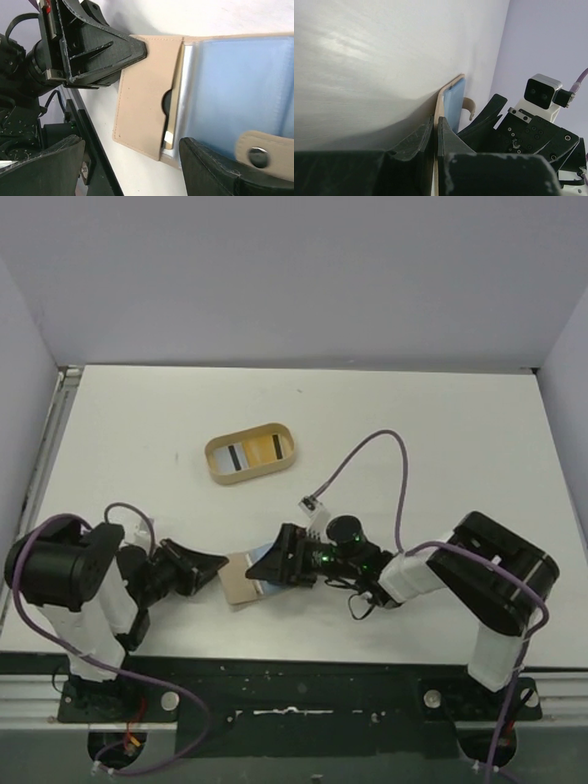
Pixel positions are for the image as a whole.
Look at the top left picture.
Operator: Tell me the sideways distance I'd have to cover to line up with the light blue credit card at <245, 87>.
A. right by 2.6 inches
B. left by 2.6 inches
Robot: A.
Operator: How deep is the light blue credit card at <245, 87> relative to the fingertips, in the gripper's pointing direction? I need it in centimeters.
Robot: 0.7 centimeters.
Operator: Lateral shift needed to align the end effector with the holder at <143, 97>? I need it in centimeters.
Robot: Right by 1.1 centimeters.
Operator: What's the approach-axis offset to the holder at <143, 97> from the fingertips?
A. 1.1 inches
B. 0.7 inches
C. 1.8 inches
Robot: C.
